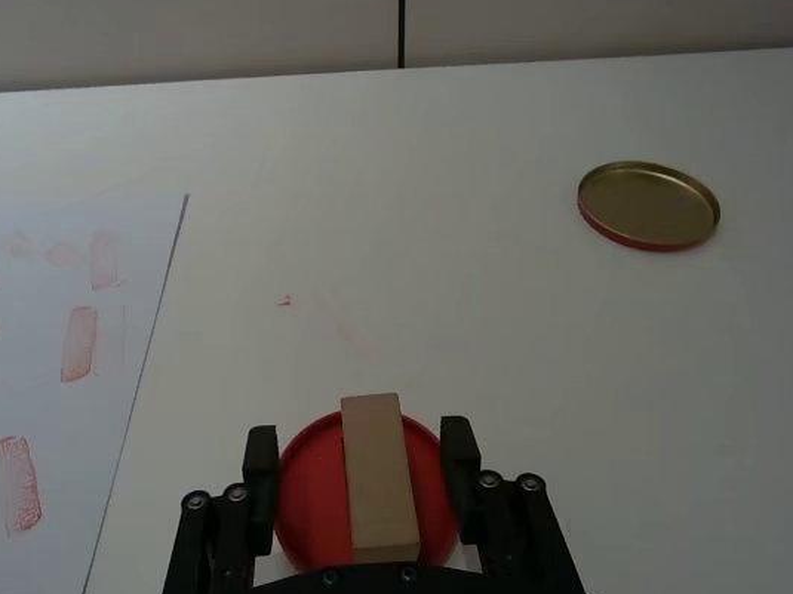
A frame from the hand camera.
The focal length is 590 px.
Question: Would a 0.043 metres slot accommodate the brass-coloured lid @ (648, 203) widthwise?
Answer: No

